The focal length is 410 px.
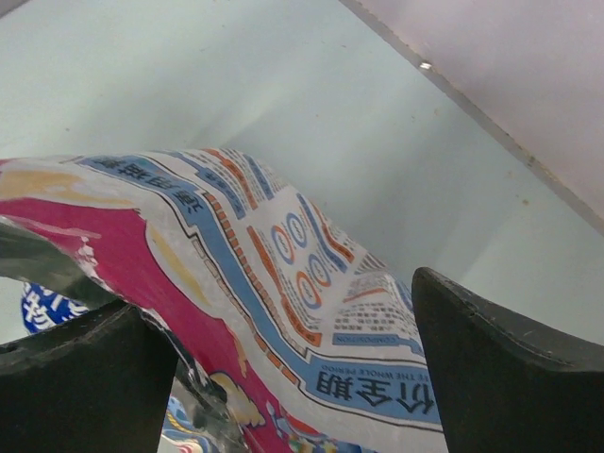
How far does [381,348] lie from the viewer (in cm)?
18.8

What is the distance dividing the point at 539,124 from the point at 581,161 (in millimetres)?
63

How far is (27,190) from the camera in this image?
0.406 ft

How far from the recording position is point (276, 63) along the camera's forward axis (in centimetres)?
46.2

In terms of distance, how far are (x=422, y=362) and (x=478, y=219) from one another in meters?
0.317

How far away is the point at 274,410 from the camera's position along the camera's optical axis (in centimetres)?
13.5

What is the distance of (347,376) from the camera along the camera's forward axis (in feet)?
0.565

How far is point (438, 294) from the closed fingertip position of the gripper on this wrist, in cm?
5.1

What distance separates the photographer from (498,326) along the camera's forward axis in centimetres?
8.9

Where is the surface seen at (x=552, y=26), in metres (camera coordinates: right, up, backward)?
(0.235, 0.187, -0.378)

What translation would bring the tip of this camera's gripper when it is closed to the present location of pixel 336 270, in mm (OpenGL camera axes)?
(25, -12, -133)

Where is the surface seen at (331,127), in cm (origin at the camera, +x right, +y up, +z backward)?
(3.3, 11.0, -45.3)

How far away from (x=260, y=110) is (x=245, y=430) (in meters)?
0.371

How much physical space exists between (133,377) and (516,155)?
0.515m

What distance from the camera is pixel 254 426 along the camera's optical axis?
0.128 metres

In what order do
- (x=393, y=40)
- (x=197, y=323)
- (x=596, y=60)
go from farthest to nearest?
(x=393, y=40) > (x=596, y=60) > (x=197, y=323)

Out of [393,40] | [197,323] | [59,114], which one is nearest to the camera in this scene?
[197,323]

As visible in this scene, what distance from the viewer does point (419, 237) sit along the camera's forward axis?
437 millimetres

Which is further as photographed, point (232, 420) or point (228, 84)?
point (228, 84)

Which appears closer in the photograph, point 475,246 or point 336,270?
point 336,270

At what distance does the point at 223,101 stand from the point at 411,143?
215mm

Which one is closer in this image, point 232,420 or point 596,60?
point 232,420

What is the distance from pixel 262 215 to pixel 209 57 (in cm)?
30.5

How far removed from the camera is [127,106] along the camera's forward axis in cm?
42.1

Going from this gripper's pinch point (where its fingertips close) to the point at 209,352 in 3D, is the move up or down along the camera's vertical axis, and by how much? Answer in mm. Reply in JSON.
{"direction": "down", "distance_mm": 20}

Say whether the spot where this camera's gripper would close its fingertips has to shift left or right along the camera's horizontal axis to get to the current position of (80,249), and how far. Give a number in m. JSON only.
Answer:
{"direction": "left", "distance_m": 0.060}

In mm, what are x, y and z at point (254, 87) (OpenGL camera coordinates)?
(-53, 154, -450)
